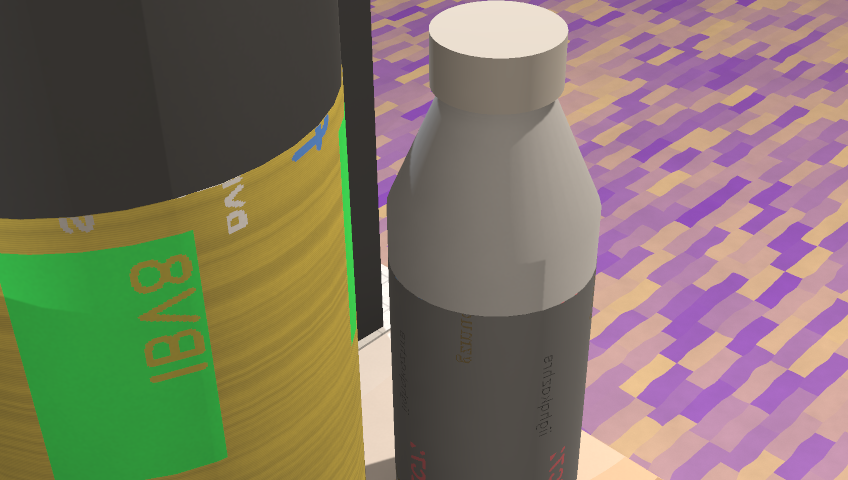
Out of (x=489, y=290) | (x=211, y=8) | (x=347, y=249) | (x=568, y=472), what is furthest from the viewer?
(x=568, y=472)

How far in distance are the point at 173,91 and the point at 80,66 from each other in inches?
0.54

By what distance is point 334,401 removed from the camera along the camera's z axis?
0.225 m

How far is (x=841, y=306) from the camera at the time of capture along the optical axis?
1385 mm

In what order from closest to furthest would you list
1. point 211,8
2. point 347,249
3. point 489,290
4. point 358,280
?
1. point 211,8
2. point 347,249
3. point 489,290
4. point 358,280

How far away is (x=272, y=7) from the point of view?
17.1 centimetres

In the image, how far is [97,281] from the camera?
17.6 centimetres

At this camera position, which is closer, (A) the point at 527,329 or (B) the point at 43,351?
(B) the point at 43,351

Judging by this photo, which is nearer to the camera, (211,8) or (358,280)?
(211,8)

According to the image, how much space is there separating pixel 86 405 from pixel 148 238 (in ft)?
0.114

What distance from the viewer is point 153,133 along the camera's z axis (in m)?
0.166

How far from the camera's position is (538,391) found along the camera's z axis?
274 millimetres

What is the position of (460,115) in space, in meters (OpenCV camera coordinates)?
(0.008, -0.027, 0.246)

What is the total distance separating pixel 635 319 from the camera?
1.369 m

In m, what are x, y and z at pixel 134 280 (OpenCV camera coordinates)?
(-0.045, 0.006, 0.178)

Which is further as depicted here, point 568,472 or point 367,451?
point 367,451

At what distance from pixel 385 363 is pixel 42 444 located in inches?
7.44

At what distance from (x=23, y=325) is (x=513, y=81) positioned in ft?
0.358

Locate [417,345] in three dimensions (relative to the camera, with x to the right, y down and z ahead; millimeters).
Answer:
(-2, 25, 273)

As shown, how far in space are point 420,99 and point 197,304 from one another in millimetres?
1673

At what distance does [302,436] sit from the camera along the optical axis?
0.218 meters

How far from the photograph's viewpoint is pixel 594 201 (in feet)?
0.863

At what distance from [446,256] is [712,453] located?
100.2 centimetres
